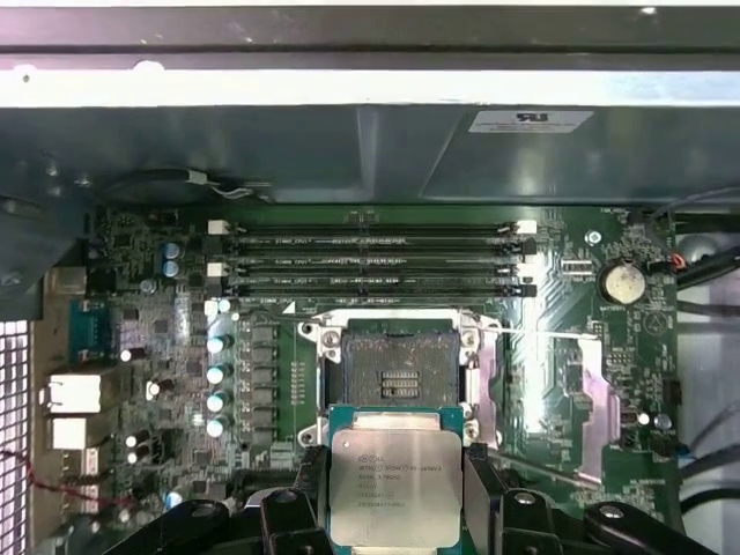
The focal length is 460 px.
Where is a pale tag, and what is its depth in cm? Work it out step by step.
Location: (531, 121)
Endpoints: (473, 121), (586, 121)
Span in the image = 586 - 473 = 113 px
True span ≈ 3.1 cm
Distance = focal length · true span / span in the image = 460 · 3.1 / 113 = 12.6 cm
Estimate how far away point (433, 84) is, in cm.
8.5
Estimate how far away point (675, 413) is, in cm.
23.3
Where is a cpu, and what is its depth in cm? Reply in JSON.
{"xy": [393, 479], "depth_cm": 14.9}
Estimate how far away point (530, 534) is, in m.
0.093
